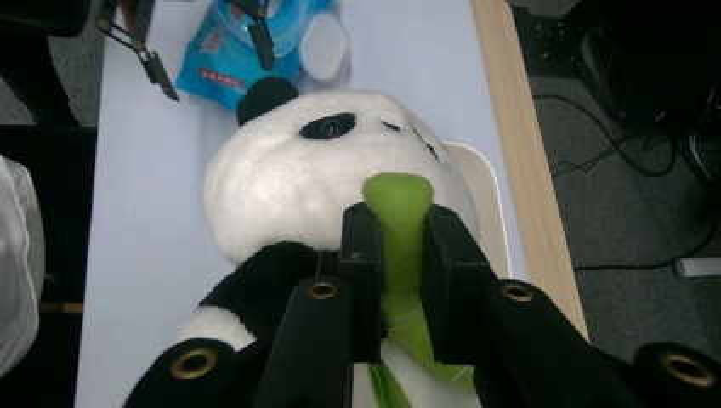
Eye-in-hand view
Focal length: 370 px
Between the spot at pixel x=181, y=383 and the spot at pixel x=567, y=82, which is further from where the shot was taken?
the spot at pixel x=567, y=82
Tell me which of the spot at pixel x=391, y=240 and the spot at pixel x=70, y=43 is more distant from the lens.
the spot at pixel x=70, y=43
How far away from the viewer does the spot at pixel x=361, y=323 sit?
7.8 cm
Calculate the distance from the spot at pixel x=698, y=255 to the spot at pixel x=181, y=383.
194.0 cm
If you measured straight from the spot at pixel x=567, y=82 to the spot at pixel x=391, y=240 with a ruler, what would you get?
172.8 cm
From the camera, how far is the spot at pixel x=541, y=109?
145.0 cm
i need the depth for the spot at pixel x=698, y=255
143.8 cm
